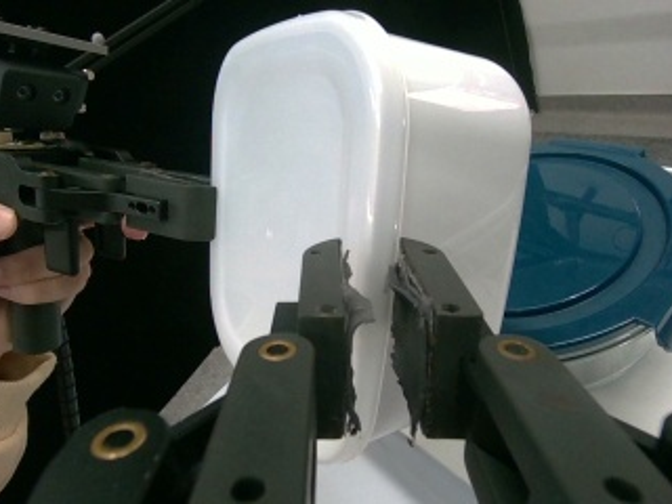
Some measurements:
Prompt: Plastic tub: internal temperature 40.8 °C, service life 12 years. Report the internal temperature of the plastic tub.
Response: 40.8 °C

Prompt: Which is nearer to the camera, would you say: the spot at pixel x=5, y=332 or the spot at pixel x=200, y=89?
Response: spot at pixel x=5, y=332

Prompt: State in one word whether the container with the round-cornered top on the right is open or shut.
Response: Shut

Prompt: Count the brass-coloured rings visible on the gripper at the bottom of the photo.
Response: Three

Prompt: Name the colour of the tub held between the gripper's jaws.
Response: White

Prompt: What is the depth value of the blue lid at x=599, y=242 in cm?
Response: 21.2

